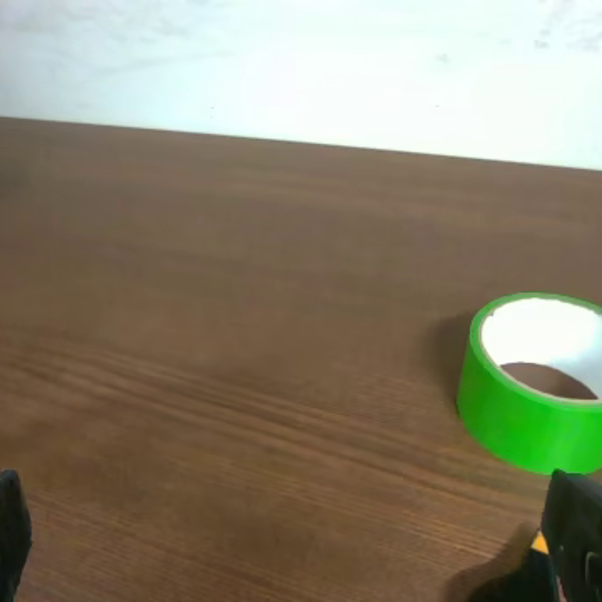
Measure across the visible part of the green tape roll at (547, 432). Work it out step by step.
True size ≈ 9.9 cm
Edge pixels: (509, 460), (588, 302)
Size in pixels = √((588 - 509)² + (460 - 302)²) = 177 px
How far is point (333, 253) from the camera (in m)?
0.45
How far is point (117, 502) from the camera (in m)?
0.27
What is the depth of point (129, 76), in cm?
66.4
